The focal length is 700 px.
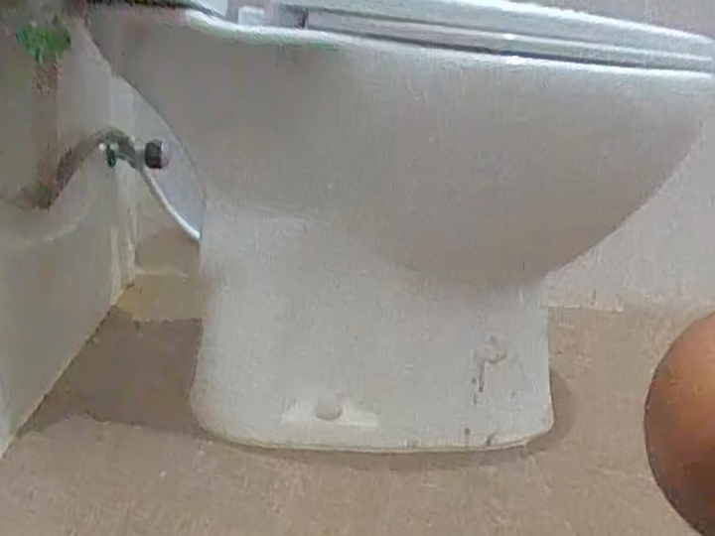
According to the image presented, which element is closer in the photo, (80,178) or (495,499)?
(495,499)

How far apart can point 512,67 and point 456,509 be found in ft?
1.207

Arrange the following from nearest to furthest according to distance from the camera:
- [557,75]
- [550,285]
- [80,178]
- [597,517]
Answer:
[557,75]
[597,517]
[550,285]
[80,178]

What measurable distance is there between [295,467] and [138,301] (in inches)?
18.84

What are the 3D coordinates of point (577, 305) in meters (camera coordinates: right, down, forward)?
(0.250, 0.042, 0.801)

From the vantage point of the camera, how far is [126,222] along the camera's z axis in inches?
39.98

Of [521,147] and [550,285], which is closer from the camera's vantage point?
[521,147]

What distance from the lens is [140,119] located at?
90.5cm

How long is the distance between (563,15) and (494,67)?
7.5 centimetres

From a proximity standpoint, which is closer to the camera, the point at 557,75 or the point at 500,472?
the point at 557,75

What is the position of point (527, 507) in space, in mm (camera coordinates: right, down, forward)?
(150, 211, 620)

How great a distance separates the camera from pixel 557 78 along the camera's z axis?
556 millimetres

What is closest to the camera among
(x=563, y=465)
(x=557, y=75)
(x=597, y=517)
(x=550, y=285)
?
(x=557, y=75)

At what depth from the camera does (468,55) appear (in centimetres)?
53.8

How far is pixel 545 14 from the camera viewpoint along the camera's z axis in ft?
1.804

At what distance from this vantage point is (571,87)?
1.885 ft

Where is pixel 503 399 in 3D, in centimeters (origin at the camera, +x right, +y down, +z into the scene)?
(14.8, 13.3, 71.3)

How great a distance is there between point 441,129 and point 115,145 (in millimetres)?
504

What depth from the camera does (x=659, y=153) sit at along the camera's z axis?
716 millimetres

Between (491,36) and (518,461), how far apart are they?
0.397 metres

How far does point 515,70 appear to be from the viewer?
54.4 cm

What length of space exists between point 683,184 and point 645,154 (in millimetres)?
53

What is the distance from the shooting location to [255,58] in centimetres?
60.5
